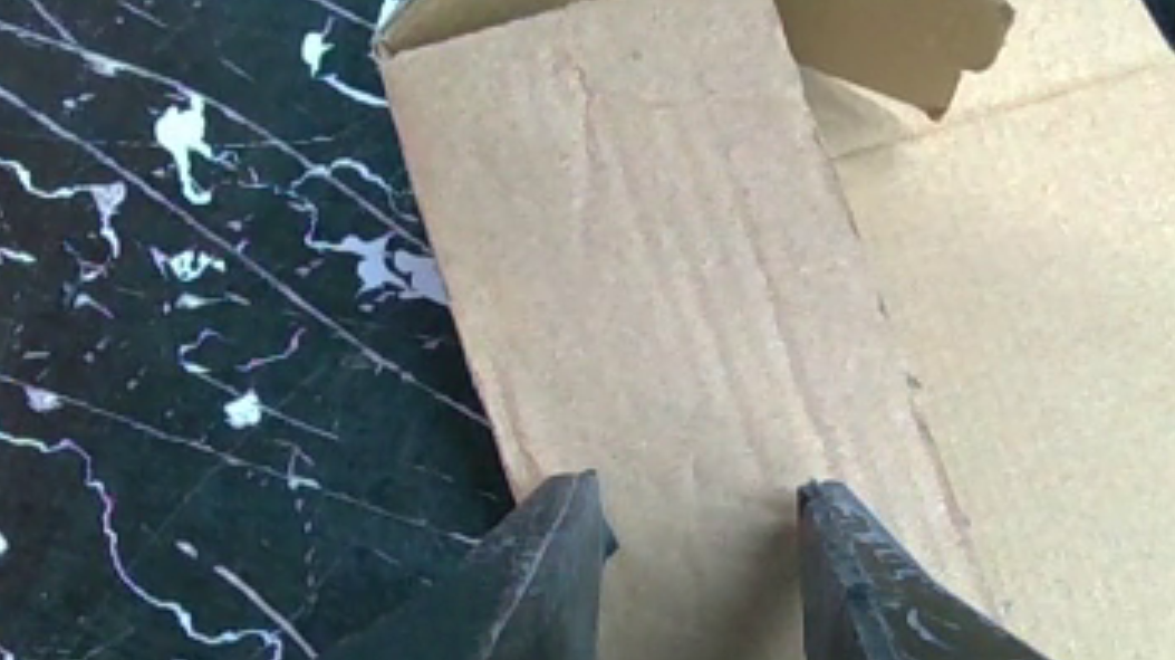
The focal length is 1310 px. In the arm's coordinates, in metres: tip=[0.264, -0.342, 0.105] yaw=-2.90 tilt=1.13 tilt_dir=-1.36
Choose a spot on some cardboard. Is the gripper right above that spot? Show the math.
Cardboard: at (1169, 340)
Spot straight below the gripper: (692, 516)
Offset right in the picture ≈ 0.098 m
Offset up in the picture ≈ 0.047 m
Picture right, in the arm's axes = (cos(yaw), sin(yaw)) = (cos(-2.90), sin(-2.90)) = (-0.971, -0.239)
Picture up, in the arm's axes = (-sin(yaw), cos(yaw)) = (0.239, -0.971)
Move = offset right × picture right + offset up × picture up = 0.098 × (-0.971, -0.239) + 0.047 × (0.239, -0.971) = (-0.084, -0.069) m
Goal = tip + move = (0.264, -0.342) + (-0.084, -0.069) = (0.180, -0.411) m
Distance to move = √((-0.084)² + (-0.069)²) = 0.109 m
Lined up (within 0.02 m)? 0.109 ≥ 0.02, so no
